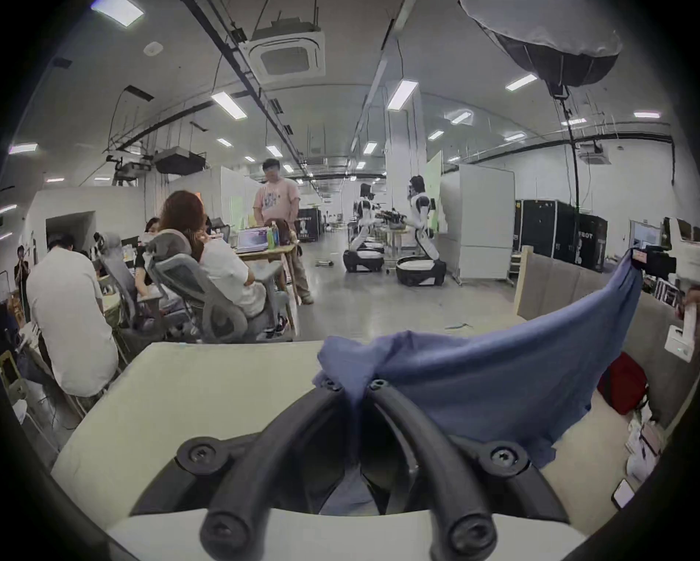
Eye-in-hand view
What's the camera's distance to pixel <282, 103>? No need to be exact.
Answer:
440 centimetres
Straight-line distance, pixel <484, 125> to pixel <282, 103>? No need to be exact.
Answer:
644 centimetres
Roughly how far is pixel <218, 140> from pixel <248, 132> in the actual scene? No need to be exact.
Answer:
106 centimetres
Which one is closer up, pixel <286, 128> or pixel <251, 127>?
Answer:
pixel <251, 127>
